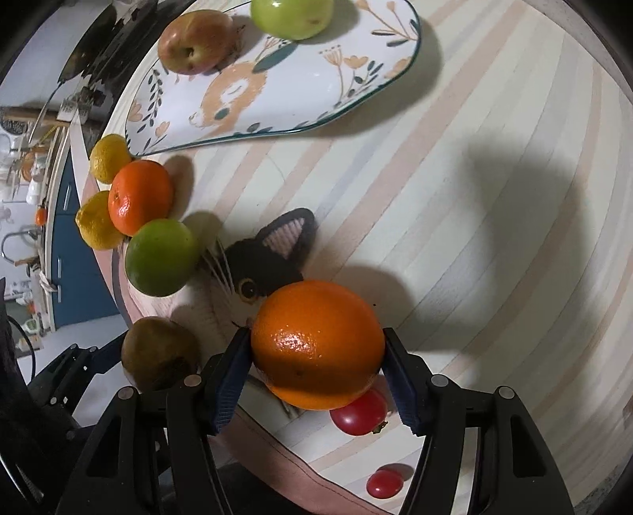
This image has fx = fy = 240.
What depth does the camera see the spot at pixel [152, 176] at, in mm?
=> 144 millimetres.
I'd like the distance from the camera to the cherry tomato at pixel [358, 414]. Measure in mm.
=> 112 millimetres.
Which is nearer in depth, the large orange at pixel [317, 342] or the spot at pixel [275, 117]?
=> The large orange at pixel [317, 342].
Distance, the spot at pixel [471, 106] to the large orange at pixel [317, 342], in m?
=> 0.151 metres.
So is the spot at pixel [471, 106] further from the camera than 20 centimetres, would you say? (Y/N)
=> N.
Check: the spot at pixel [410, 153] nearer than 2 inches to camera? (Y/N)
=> N.
